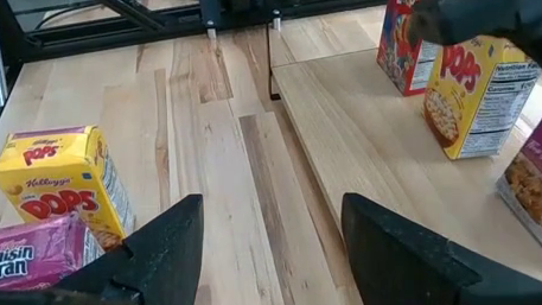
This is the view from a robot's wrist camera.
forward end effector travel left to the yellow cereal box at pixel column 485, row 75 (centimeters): 18
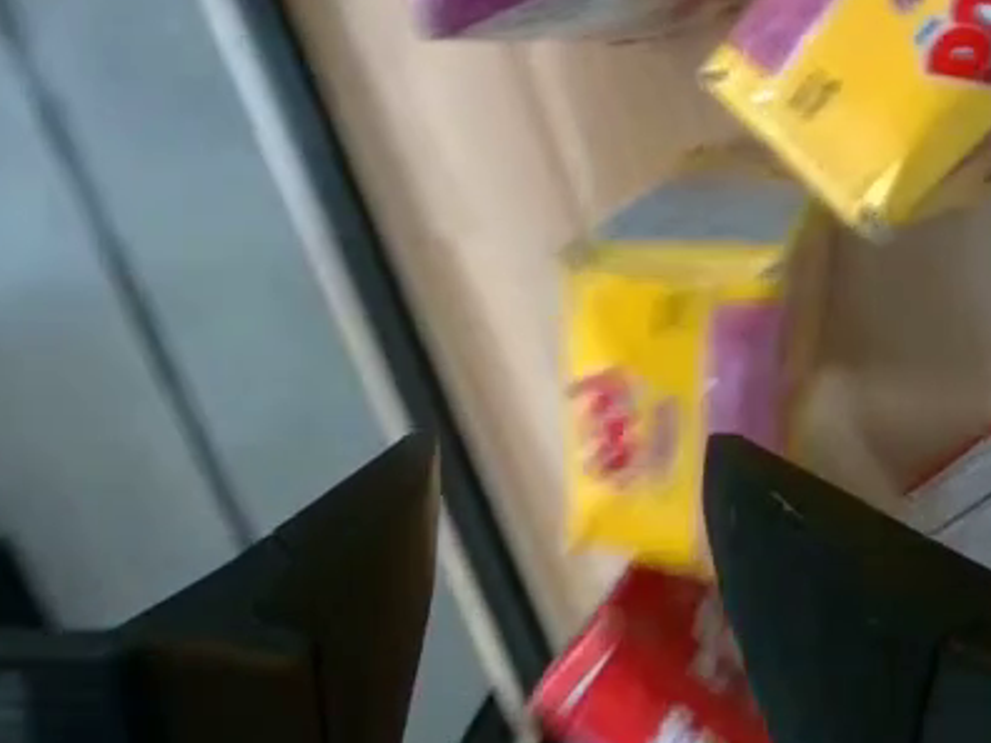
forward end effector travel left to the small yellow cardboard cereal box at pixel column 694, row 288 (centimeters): 3
